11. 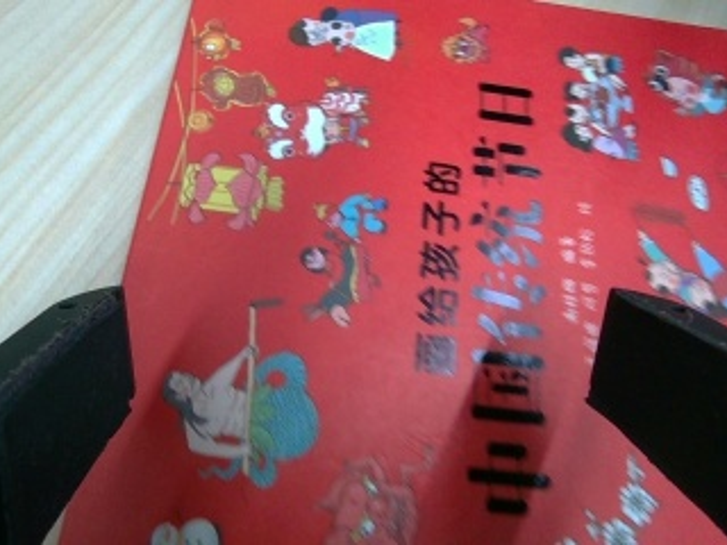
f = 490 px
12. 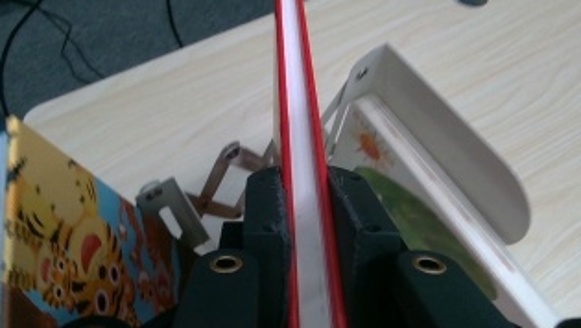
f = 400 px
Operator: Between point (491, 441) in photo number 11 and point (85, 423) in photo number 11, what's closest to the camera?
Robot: Looks like point (85, 423) in photo number 11.
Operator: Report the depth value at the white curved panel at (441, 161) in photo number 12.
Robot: About 10.1 in from the camera.
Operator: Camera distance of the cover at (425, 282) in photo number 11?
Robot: About 4.8 in.
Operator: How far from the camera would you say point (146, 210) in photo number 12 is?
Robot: It's 8.5 in away.
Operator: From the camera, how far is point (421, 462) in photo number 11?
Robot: Looks like 4.3 in.
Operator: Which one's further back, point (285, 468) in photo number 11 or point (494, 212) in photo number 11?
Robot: Point (494, 212) in photo number 11 is further.
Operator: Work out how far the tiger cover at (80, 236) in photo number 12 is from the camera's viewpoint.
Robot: Roughly 5.0 in from the viewpoint.
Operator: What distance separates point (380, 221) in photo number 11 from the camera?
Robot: Approximately 4.9 in.
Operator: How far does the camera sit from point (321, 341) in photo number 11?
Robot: That's 4.5 in.
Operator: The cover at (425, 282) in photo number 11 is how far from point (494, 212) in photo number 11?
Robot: Best guess: 1.1 in.
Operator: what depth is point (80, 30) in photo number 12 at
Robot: 50.8 in from the camera.
